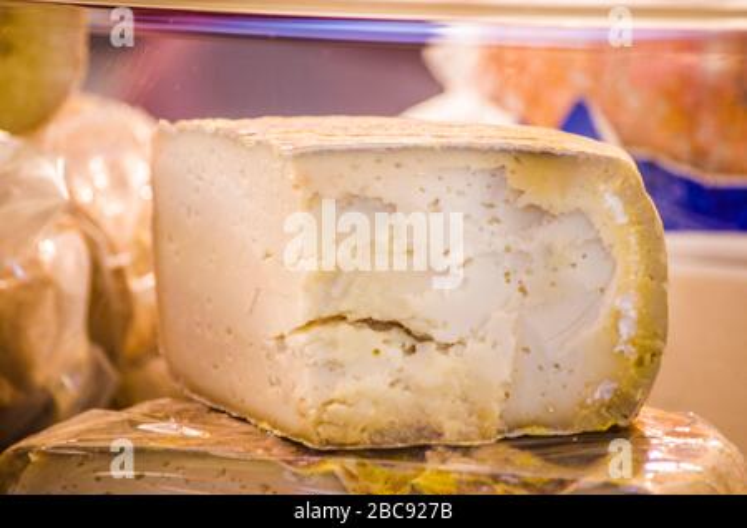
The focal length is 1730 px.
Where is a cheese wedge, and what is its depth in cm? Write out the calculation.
Position in the image: (427, 321)
Opposite edges: (158, 251), (666, 311)
Span in pixels = √((666 - 158)² + (311 - 251)²) = 512 px
True span ≈ 17.0 cm
Depth = focal length × true span / span in pixels = 1730 × 17.0 / 512 = 57.4 cm
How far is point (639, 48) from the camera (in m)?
0.639
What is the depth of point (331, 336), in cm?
56.2
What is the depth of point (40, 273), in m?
0.652
